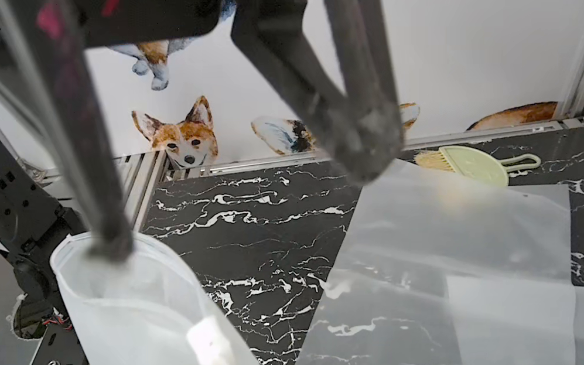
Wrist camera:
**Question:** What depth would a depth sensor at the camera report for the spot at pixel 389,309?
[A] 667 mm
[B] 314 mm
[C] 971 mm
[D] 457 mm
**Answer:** [D] 457 mm

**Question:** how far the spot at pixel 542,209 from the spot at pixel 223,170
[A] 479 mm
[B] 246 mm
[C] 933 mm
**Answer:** [A] 479 mm

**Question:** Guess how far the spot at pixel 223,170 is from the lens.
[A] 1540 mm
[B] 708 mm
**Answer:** [B] 708 mm

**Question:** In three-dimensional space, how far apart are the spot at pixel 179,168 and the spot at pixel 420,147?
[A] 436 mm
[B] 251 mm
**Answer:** [A] 436 mm

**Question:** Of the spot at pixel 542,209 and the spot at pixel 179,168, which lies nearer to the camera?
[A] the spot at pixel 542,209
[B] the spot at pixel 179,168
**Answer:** [A] the spot at pixel 542,209

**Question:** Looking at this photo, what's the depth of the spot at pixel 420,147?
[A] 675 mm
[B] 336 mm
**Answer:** [A] 675 mm

